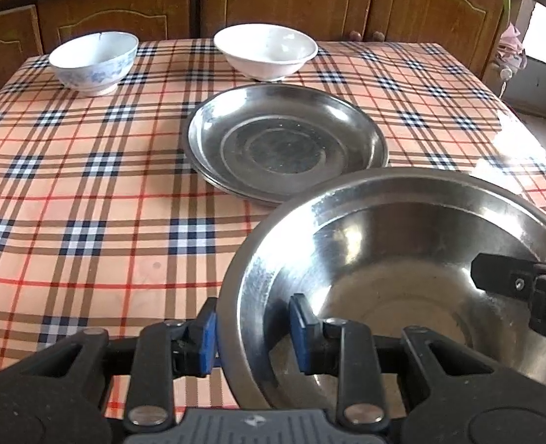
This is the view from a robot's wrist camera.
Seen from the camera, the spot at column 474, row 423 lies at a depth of 5.3 cm.
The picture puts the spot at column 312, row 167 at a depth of 38.4 cm.
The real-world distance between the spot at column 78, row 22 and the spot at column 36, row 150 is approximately 51.2 cm.
